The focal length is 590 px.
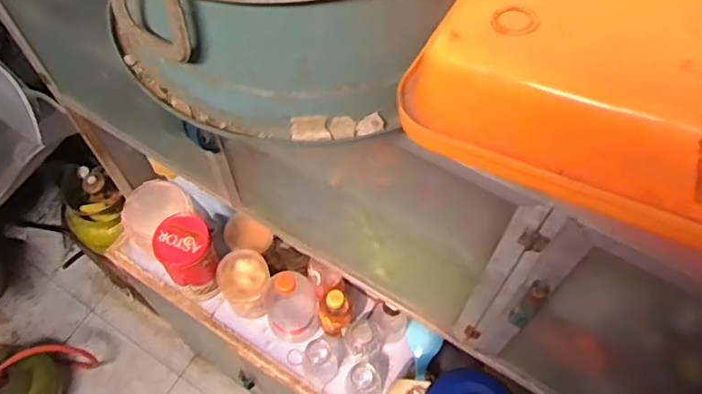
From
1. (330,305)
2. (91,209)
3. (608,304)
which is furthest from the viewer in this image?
(91,209)

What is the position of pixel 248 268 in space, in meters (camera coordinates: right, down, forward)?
(-0.187, 0.129, 1.076)

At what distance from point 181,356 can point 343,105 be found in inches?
69.57

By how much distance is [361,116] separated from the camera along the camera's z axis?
0.386 metres

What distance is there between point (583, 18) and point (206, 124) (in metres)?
0.238

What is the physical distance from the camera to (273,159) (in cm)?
58.8

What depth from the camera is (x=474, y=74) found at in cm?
29.5

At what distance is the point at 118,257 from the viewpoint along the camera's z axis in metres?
1.172

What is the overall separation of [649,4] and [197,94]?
26.7 cm

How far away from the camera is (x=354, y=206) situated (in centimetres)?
57.9

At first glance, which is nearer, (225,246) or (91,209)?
(225,246)

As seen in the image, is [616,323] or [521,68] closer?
[521,68]

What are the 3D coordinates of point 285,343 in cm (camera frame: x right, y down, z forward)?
(-12.3, 27.2, 111.6)

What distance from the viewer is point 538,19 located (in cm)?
30.2

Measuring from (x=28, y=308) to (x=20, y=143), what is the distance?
0.777m

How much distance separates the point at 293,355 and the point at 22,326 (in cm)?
145.1

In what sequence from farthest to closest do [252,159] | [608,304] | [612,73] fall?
[252,159], [608,304], [612,73]

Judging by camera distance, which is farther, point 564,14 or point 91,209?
point 91,209

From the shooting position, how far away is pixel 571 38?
0.295 m

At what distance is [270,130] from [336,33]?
8.0 centimetres

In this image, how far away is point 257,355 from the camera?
3.612 feet

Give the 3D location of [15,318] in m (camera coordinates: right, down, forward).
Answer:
(-1.202, 0.436, 2.069)

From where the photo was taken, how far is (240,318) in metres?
1.135
